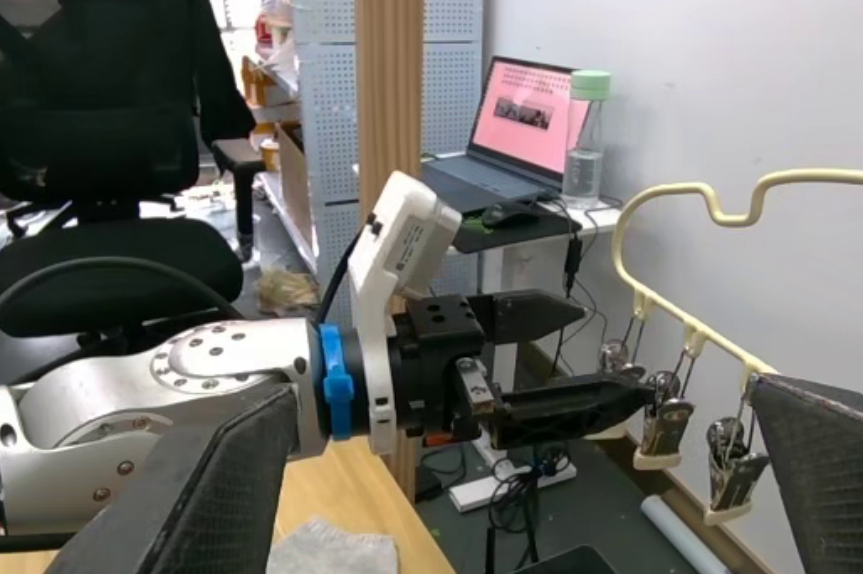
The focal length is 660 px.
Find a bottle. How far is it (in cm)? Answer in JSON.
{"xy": [590, 89], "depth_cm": 126.0}
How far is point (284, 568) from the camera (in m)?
0.46
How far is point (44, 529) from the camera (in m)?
0.23
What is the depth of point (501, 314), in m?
0.34
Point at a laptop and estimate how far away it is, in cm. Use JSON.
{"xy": [514, 156], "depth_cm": 148.3}
